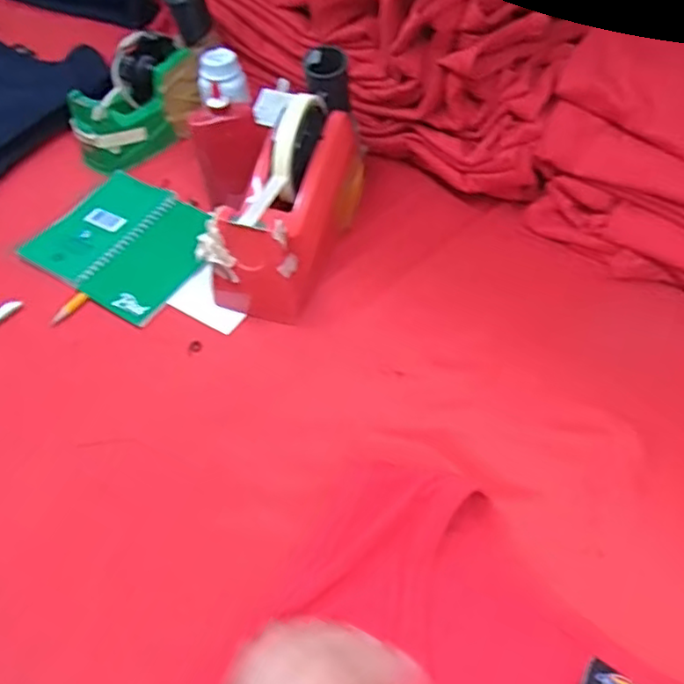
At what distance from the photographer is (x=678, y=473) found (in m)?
0.437

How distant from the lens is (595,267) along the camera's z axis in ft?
1.827

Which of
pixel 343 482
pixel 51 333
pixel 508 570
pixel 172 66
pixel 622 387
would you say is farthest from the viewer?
pixel 172 66

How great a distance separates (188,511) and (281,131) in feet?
0.956

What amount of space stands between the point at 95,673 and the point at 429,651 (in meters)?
0.191

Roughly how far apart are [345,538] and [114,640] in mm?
147

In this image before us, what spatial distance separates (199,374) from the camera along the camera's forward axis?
509 millimetres

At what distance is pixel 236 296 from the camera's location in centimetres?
54.2

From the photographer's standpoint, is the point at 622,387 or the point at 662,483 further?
the point at 622,387

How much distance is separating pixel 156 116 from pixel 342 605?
53.1 cm

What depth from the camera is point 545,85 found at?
0.535m

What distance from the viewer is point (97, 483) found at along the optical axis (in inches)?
17.70

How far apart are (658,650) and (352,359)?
0.274 meters

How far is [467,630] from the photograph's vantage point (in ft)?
1.226

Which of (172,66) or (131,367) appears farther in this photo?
(172,66)

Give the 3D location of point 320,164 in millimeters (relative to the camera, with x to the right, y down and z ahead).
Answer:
(-18, -147, 537)

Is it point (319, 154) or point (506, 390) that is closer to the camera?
point (506, 390)

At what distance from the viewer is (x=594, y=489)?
16.84 inches

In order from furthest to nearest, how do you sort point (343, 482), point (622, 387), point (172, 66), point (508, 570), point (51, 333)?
point (172, 66)
point (51, 333)
point (622, 387)
point (343, 482)
point (508, 570)

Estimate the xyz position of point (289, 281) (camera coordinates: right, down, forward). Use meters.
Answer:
(-0.041, -0.047, 0.503)

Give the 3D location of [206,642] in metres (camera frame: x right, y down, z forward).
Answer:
(-0.077, 0.171, 0.369)

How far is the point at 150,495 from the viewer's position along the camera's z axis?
0.442 metres

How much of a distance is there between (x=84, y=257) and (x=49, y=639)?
0.320 metres
